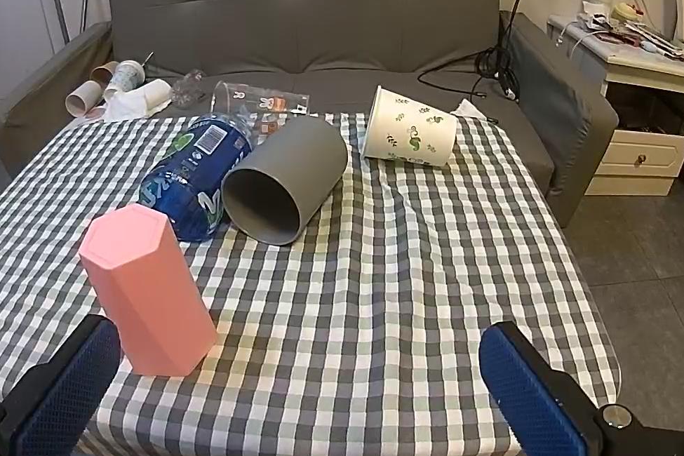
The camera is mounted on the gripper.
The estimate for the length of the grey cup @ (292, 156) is 4.4 inches.
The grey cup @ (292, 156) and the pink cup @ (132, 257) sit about 6.2 inches from each other.
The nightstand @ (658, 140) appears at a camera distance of 38.8 inches.
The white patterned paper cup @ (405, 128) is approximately 2.2 inches in width.
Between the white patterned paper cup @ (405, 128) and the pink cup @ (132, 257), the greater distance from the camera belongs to the white patterned paper cup.
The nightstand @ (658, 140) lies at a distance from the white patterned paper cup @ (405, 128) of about 46.0 inches.
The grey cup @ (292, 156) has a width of 2.6 inches.
